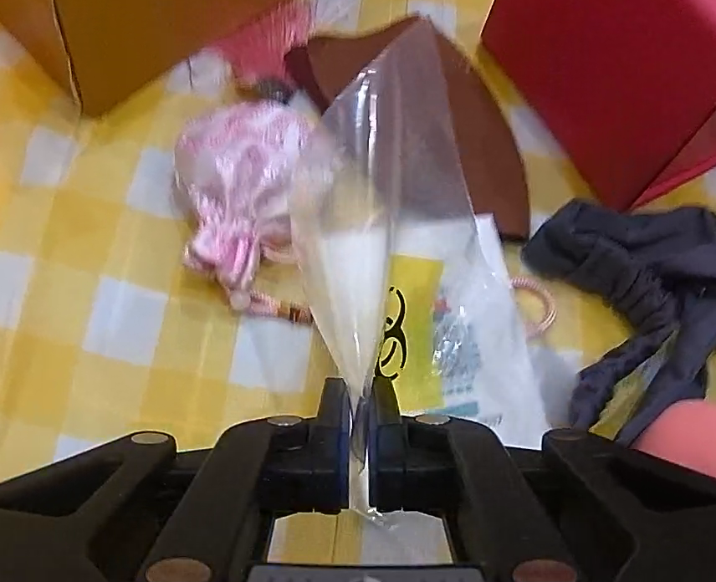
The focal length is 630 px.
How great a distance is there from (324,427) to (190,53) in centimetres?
21.2

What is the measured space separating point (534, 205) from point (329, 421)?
0.180m

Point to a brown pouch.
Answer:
(446, 105)

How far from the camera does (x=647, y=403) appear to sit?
20.0 cm

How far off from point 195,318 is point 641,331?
174 mm

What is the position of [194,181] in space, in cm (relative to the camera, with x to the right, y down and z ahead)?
(-5.8, -3.9, 21.5)

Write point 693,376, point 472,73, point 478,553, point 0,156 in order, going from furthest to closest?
point 472,73, point 0,156, point 693,376, point 478,553

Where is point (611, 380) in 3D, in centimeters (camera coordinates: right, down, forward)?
(9.4, 3.5, 21.9)

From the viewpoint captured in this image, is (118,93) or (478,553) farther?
(118,93)

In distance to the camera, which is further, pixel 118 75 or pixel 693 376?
pixel 118 75

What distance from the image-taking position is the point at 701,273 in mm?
230

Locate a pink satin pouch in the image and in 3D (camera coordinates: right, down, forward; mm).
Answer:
[237, 181], at (-42, -38, 214)

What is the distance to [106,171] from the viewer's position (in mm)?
235

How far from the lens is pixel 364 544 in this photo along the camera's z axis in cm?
19.3

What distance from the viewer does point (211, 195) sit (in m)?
0.214

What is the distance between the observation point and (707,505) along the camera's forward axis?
70mm

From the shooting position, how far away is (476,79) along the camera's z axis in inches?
10.96

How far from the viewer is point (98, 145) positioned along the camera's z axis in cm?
24.0

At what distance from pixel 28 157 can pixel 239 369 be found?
0.128 meters

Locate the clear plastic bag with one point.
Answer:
(375, 206)
